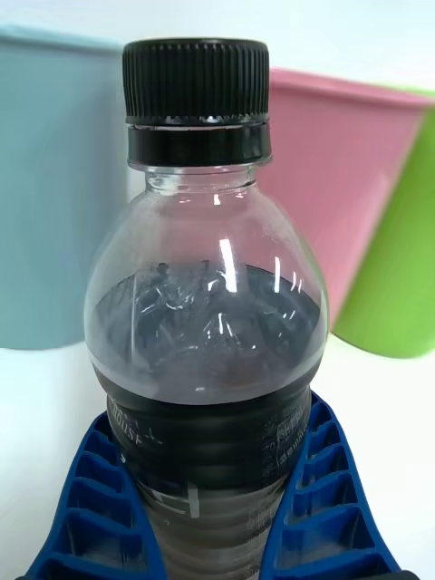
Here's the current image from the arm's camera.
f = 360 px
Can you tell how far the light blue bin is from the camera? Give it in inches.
It's about 9.1 in away.
